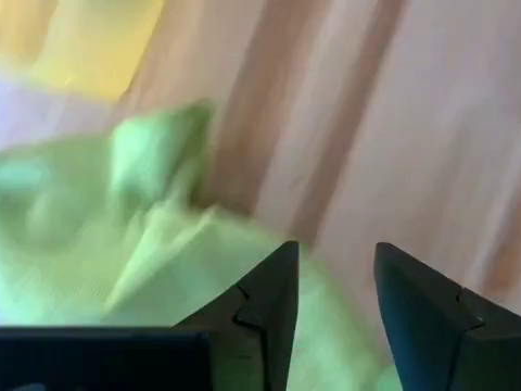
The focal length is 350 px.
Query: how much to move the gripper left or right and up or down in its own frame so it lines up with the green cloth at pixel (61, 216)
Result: It's 17.3 cm left and 3.3 cm down.
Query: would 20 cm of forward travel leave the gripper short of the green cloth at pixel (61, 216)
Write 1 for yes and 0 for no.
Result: 0
